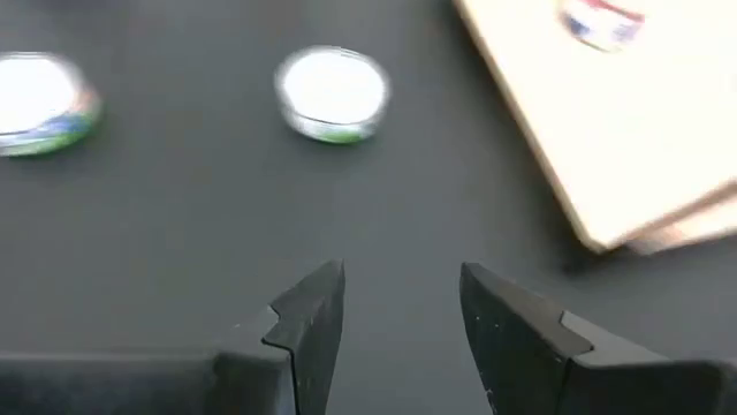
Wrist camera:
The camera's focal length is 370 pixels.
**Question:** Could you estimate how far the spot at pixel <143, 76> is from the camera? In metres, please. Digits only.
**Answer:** 0.348

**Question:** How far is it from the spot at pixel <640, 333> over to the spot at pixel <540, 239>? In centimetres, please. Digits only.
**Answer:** 9.9

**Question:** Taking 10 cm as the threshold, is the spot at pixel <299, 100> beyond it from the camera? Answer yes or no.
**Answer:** Yes.

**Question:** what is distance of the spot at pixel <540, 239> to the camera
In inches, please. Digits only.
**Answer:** 12.1

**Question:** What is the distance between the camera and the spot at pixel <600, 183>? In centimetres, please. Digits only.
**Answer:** 28.1

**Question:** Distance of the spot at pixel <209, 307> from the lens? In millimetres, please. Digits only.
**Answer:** 264

